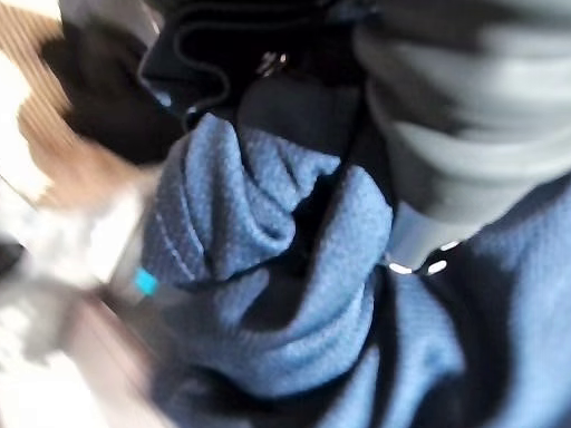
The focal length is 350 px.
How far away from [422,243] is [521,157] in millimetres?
25

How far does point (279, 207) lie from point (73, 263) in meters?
0.693

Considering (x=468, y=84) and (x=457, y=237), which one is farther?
(x=457, y=237)

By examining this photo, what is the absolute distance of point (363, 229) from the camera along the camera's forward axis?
73 millimetres

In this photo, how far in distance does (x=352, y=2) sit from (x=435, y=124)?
33 mm

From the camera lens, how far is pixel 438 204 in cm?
7.4

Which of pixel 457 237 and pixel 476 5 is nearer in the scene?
pixel 476 5

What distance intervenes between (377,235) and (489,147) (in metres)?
0.026

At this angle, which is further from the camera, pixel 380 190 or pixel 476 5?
pixel 380 190

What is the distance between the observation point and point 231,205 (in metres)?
0.068

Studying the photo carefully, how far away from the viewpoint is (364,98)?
0.076 metres

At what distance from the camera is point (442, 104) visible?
61 millimetres

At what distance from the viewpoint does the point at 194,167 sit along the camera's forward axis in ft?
0.228

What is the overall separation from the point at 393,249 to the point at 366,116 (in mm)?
30

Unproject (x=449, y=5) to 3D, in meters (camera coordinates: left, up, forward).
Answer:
(-0.023, 0.030, 0.050)

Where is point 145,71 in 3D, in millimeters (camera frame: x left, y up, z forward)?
(37, 38, 92)

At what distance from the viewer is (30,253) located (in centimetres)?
61.3

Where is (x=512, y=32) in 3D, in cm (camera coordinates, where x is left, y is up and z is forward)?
(-3.2, 2.5, 5.0)

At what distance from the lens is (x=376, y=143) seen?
73 millimetres

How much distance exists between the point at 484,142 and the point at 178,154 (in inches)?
2.30

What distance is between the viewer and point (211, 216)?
6.8 cm
